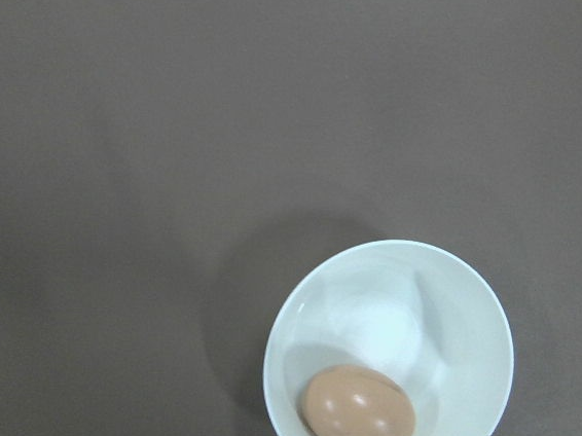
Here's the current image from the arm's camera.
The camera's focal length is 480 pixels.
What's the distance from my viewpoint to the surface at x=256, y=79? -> Close to 10.0 inches.
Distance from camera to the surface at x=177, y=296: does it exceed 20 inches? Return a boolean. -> False
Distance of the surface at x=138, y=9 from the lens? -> Approximately 9.7 inches.
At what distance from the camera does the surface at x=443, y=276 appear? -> Close to 9.6 inches.
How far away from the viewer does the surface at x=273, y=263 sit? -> The depth is 10.2 inches.
